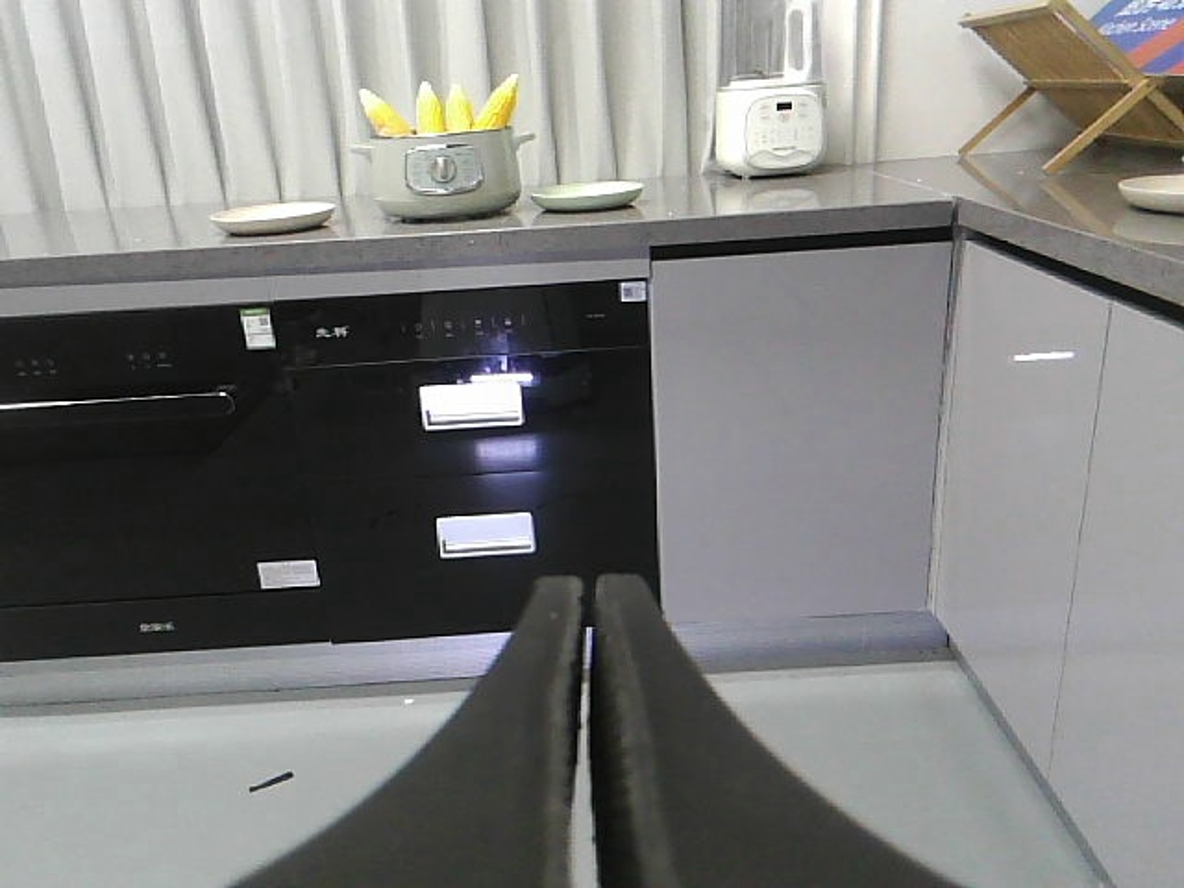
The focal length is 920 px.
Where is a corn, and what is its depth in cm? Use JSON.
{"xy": [494, 115], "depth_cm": 150.5}
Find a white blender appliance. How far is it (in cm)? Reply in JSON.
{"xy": [770, 100], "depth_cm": 172.4}
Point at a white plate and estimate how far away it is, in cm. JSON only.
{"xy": [298, 213], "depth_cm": 151.3}
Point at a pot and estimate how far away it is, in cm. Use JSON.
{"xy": [441, 174], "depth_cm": 143.5}
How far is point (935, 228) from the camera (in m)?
1.394
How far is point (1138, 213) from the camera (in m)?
1.114
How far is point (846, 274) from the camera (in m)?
1.415
